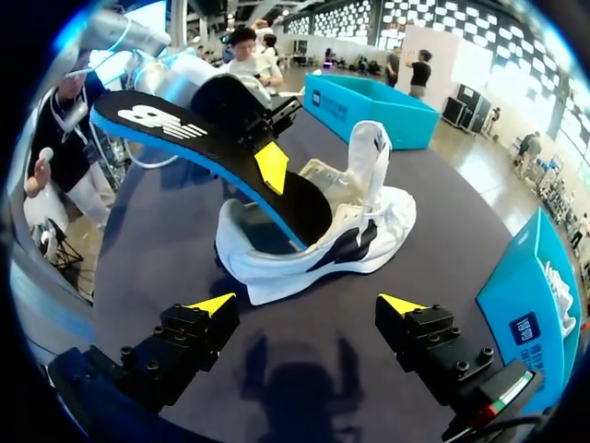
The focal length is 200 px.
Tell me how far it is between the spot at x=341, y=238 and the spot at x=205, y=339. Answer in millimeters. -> 157 millimeters
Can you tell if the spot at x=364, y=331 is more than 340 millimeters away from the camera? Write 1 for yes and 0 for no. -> 0
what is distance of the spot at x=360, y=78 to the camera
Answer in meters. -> 0.596 meters
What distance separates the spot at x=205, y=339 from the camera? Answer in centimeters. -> 6.2 centimeters
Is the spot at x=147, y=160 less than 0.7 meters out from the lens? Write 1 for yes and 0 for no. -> 1
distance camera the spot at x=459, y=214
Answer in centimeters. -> 34.5 centimeters
